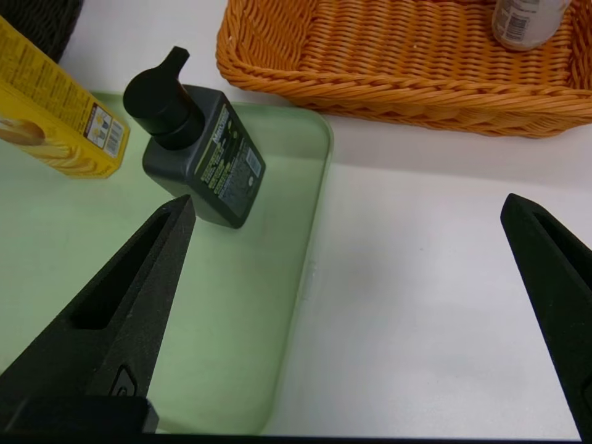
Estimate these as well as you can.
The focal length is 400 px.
Looking through the camera, the black pump bottle at x=203, y=161 is about 248 mm away.
In camera coordinates, the tall yellow snack box at x=18, y=99 has a depth of 273 mm.
The segment joining the surface at x=208, y=321 and the black pump bottle at x=203, y=161 has a length of 129 mm.
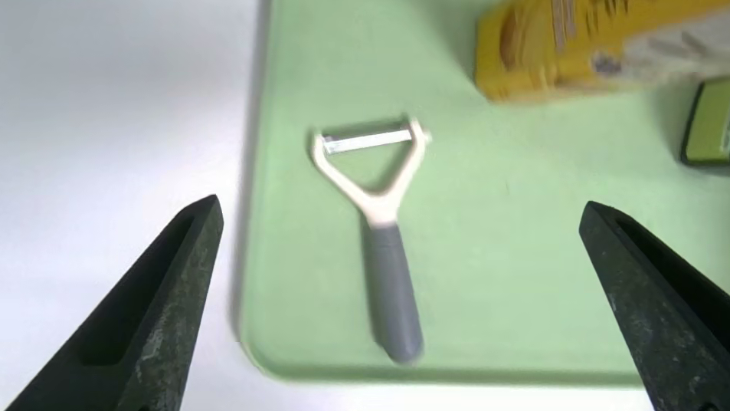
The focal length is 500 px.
Looking through the camera, the surface at x=244, y=207 is about 284 mm away.
In camera coordinates, the peeler at x=378, y=217 has a depth of 290 mm.
The segment joining the surface at x=244, y=207 and the peeler at x=378, y=217 has a length of 78 mm.
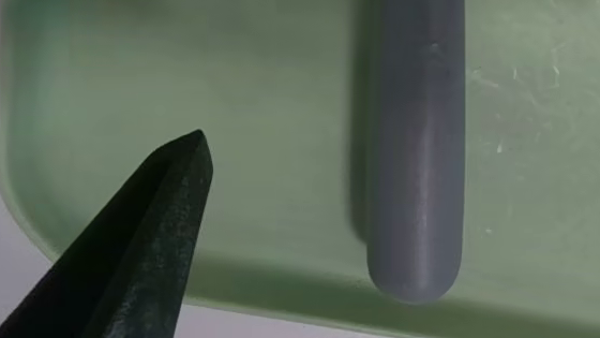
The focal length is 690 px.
Looking through the camera, the grey handle at x=418, y=147 is about 154 mm away.
In camera coordinates, the surface at x=584, y=214 has a depth of 183 mm.
The segment joining the grey handle at x=418, y=147 and the surface at x=24, y=196 has a length of 96 mm.
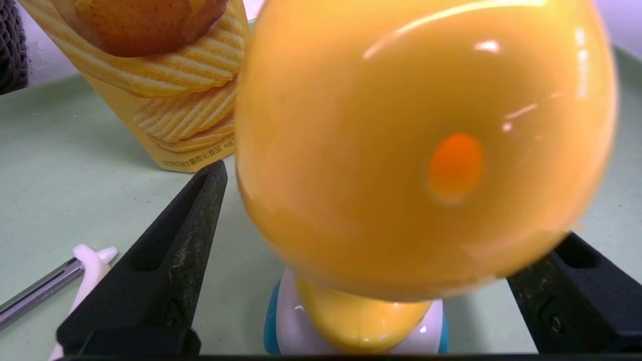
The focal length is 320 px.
Looking through the camera, the surface at x=194, y=131 is about 139 mm away.
In camera coordinates, the surface at x=204, y=108 has a depth of 132 mm.
The segment joining the surface at x=168, y=334 and the surface at x=32, y=128 has a length of 186 mm.
